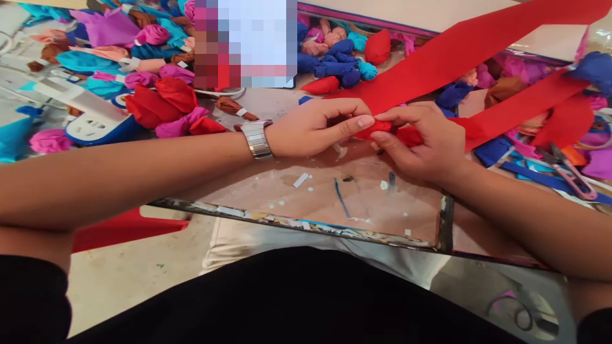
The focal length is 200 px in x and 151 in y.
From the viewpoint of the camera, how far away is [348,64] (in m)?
0.264

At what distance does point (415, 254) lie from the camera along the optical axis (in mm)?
453

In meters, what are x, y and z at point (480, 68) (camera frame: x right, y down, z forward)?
(0.283, -0.222, 0.282)

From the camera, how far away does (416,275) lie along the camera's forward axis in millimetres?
442

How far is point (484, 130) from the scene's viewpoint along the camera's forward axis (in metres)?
0.252

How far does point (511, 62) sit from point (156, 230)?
1161mm

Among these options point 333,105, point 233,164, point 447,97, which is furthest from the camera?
point 447,97

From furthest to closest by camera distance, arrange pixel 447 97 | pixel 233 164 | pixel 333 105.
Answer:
1. pixel 447 97
2. pixel 233 164
3. pixel 333 105

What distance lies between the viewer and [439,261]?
0.472m

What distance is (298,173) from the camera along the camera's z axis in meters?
0.277

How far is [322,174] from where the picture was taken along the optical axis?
0.907 feet

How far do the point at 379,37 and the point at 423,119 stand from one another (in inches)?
9.21

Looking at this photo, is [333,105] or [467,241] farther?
[467,241]

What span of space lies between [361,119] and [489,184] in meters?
0.173

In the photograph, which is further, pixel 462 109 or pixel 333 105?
pixel 462 109

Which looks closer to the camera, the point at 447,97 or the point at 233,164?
the point at 233,164

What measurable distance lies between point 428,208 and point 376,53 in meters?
0.316

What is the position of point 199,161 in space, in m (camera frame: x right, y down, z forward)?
(-0.108, -0.017, 0.220)

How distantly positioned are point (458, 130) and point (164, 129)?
33.0cm

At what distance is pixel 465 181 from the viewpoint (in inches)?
8.51

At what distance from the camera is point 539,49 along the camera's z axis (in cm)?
26.6

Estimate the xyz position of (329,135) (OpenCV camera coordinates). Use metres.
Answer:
(0.025, -0.051, 0.205)

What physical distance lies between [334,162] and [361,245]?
12.44 inches
